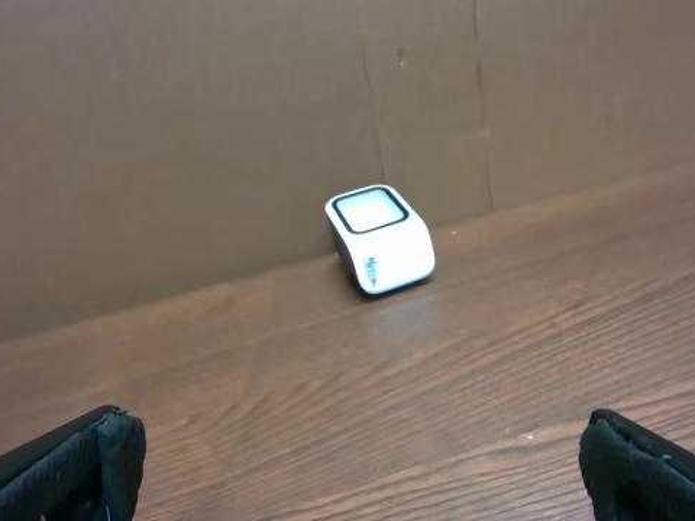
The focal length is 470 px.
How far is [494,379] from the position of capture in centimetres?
36.7

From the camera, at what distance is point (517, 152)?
648mm

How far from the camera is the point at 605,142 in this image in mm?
665

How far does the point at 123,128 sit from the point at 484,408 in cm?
50.3

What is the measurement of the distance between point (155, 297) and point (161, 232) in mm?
97

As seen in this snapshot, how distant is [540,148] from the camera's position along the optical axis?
0.651 meters

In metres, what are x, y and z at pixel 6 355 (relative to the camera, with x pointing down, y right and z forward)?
(0.117, -0.421, 0.584)

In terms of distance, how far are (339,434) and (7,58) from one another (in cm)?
53.2

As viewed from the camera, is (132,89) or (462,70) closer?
(132,89)

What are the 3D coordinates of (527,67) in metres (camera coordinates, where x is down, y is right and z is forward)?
(-0.251, 0.235, 0.605)

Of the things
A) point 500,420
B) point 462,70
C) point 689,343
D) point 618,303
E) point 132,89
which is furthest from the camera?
point 462,70

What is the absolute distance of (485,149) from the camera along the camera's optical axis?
638 millimetres

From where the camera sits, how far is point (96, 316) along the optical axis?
64.7 centimetres

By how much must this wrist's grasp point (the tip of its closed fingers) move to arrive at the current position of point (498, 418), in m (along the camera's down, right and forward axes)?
(0.079, 0.107, 0.236)

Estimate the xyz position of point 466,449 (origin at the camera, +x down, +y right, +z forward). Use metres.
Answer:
(0.128, 0.081, 0.314)

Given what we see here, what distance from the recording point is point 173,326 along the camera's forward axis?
55.9 cm

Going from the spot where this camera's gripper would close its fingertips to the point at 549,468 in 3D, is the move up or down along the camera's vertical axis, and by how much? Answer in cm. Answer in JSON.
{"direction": "down", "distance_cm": 9.5}

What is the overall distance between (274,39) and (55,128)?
10.83 inches

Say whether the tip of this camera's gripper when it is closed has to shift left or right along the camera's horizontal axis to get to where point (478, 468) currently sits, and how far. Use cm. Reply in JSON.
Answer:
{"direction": "right", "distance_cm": 8.3}

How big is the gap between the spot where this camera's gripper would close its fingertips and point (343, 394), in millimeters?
305

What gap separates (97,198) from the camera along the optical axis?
59.1 centimetres

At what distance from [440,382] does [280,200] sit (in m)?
0.345

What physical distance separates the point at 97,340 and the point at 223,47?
37.6 centimetres

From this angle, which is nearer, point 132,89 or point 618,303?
point 618,303

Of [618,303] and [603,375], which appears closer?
[603,375]

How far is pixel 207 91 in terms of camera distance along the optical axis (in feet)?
1.831

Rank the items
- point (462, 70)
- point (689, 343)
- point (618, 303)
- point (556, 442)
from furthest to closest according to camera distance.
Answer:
point (462, 70) → point (618, 303) → point (689, 343) → point (556, 442)
